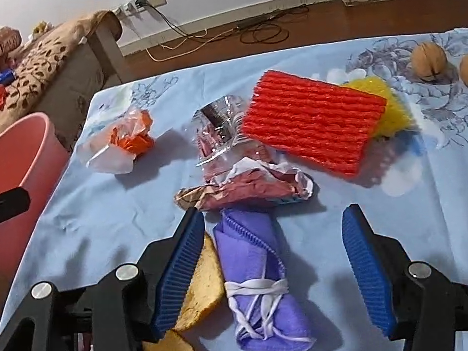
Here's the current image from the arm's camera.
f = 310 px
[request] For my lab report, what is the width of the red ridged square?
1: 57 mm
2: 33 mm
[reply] 1
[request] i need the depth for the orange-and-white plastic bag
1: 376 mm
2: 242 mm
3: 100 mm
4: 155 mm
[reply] 2
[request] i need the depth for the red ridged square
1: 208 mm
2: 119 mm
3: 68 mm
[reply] 1
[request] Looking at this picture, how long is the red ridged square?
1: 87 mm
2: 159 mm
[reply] 1
